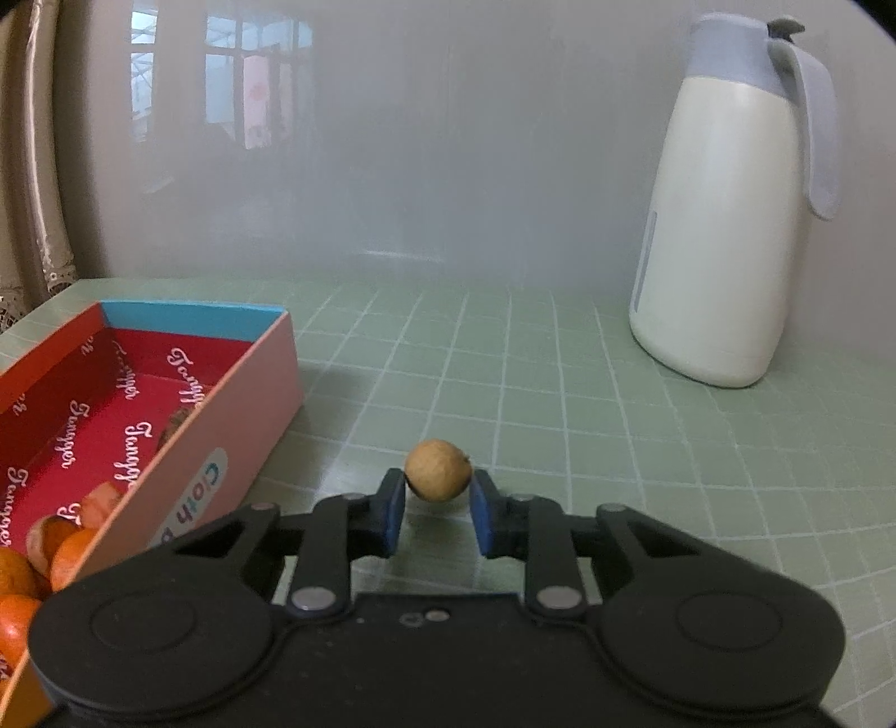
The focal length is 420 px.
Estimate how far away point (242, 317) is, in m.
0.210
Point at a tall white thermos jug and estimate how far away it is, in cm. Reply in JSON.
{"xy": [751, 150], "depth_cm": 17.1}
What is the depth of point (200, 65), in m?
0.313
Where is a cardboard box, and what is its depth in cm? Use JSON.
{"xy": [88, 402], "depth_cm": 21.6}
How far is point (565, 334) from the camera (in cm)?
31.4
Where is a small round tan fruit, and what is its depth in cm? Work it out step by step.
Pixel: (437, 469)
Opposite edges: (414, 493), (458, 449)
Span in pixels = √((458 - 414)² + (493 - 449)²) = 62 px
Real span ≈ 2.2 cm
Depth = focal length · real span / span in pixels = 420 · 2.2 / 62 = 14.9 cm
